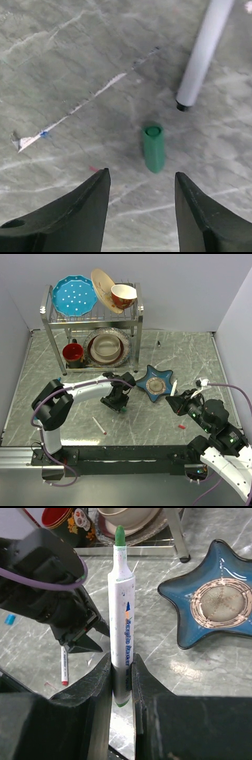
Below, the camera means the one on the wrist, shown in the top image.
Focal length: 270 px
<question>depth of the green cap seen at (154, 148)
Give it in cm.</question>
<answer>roughly 16.2 centimeters</answer>
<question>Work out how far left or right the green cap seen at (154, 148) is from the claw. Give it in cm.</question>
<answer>0.7 centimeters to the right</answer>
